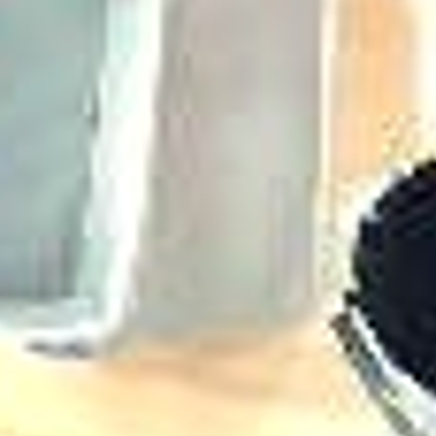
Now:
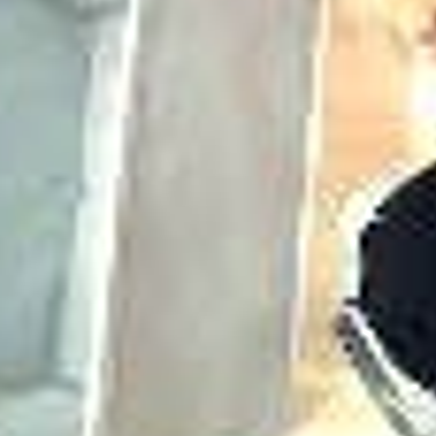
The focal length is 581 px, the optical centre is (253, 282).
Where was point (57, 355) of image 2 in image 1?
[77, 267]
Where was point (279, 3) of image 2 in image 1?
out of view
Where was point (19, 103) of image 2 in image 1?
[42, 26]
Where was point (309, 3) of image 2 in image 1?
out of view
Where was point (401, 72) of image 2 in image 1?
out of view
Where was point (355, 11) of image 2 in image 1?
out of view
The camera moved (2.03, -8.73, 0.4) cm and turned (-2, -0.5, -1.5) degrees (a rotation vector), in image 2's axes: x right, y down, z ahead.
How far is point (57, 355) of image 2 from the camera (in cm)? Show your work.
Match in image 1: (77, 267)
Lens distortion: too large to triangulate
Estimated depth: about 47.1 cm
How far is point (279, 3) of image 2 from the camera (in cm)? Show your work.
Match in image 1: out of view, so can't triangulate
Estimated depth: about 31.4 cm
